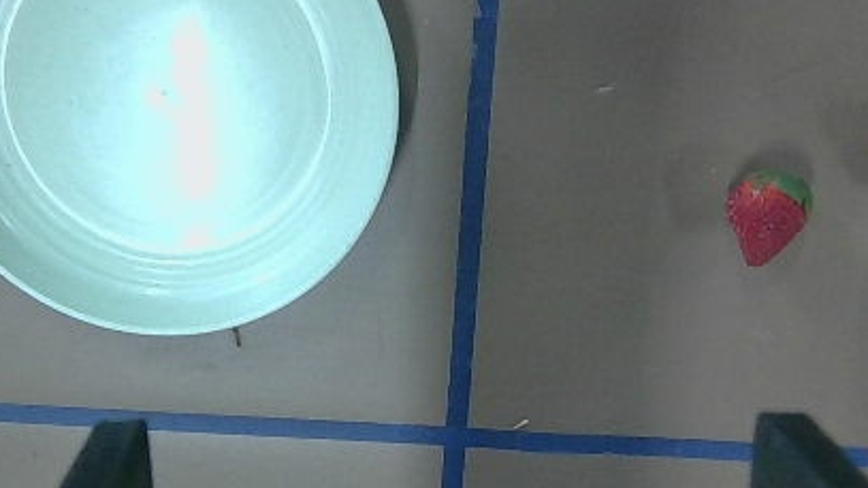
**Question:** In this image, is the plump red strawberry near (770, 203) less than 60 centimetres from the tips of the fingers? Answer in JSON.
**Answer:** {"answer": true}

